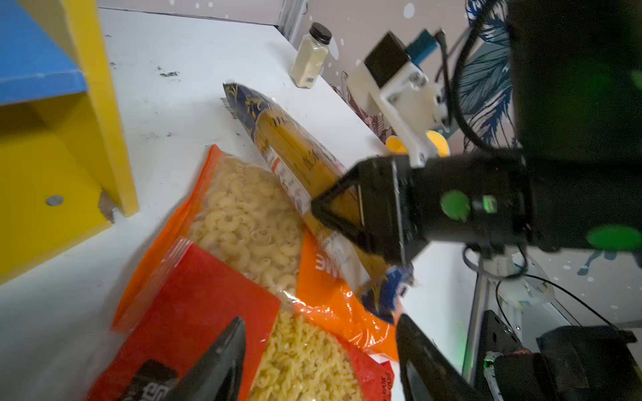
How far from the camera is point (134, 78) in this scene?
0.298m

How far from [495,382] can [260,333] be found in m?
0.319

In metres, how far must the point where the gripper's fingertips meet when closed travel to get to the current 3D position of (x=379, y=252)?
0.069

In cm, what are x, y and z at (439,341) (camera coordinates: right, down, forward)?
(16.3, 18.5, 30.5)

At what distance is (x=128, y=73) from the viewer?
298 mm

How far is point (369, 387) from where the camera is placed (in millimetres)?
193

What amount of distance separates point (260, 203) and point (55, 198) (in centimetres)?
16.5

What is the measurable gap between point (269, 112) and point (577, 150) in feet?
0.750

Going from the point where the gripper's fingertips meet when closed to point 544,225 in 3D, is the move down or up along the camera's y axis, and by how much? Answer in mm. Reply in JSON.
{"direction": "up", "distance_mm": 37}

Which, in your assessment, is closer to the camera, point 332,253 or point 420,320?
point 332,253

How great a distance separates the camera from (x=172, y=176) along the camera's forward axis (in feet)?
0.831

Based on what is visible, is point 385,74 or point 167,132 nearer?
point 385,74

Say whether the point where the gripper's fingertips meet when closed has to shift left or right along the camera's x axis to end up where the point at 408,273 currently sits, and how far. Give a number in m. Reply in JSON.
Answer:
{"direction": "right", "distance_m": 0.066}

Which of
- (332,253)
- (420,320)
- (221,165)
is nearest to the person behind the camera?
(332,253)

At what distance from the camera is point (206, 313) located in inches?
6.61

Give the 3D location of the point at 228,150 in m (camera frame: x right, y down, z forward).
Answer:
(-0.125, -0.059, 0.308)

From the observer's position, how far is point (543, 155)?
98 mm

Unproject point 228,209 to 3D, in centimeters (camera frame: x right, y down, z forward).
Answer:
(-8.9, 1.3, 22.2)

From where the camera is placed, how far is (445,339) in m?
0.312

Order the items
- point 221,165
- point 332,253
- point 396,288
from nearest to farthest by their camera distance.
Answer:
point 396,288
point 332,253
point 221,165

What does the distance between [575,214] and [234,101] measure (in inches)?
12.09

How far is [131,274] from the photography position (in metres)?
0.192

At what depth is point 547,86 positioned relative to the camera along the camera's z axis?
0.082 meters

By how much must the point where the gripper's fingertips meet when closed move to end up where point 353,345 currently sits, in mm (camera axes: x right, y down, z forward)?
(32, 83, 120)

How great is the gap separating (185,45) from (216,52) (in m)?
0.049

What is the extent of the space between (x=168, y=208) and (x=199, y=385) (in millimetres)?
215
